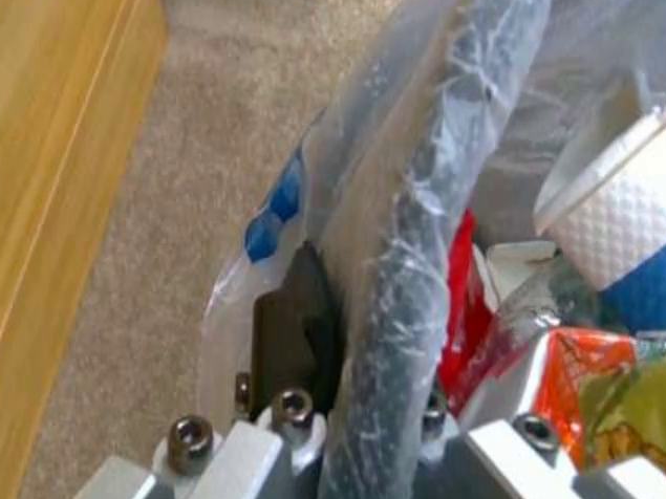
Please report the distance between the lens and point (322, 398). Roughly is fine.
11 cm, roughly.
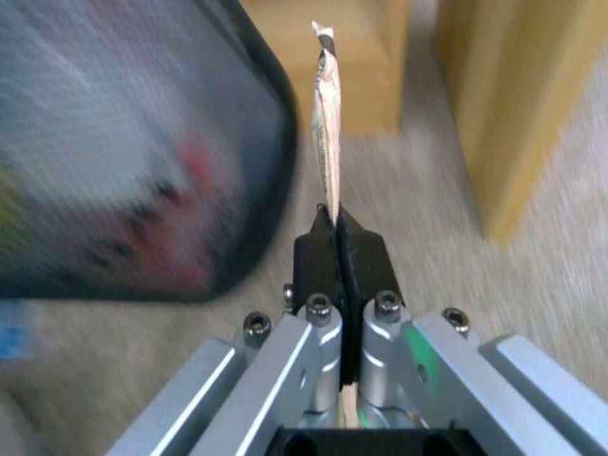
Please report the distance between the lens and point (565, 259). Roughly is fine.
34 cm, roughly.
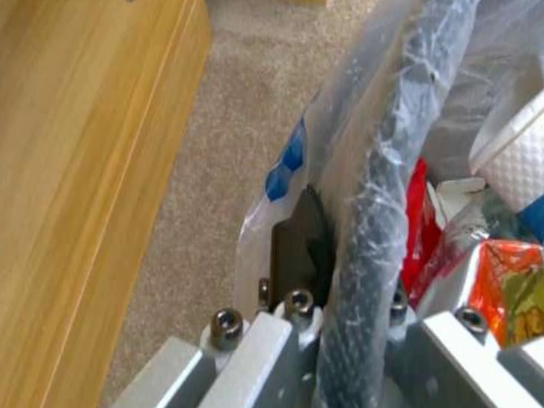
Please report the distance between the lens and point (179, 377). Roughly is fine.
8 cm, roughly.
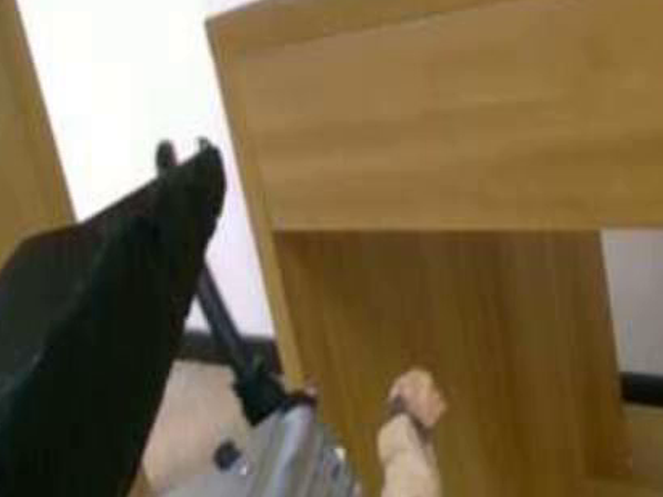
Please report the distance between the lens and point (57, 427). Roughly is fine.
9 cm, roughly.
